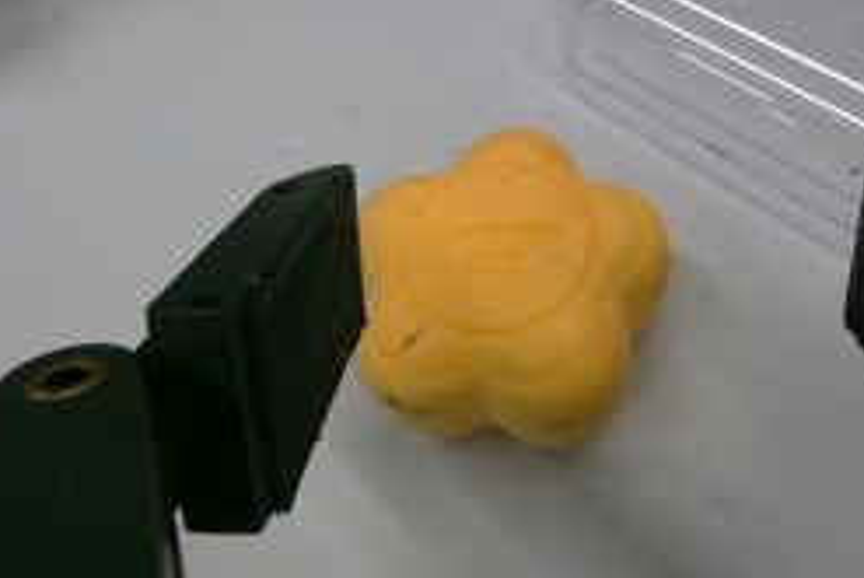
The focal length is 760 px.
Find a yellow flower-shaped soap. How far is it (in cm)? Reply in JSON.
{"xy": [512, 250], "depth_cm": 14.1}
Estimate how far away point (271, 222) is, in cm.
8.3
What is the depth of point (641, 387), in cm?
15.9
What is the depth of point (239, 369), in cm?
6.7
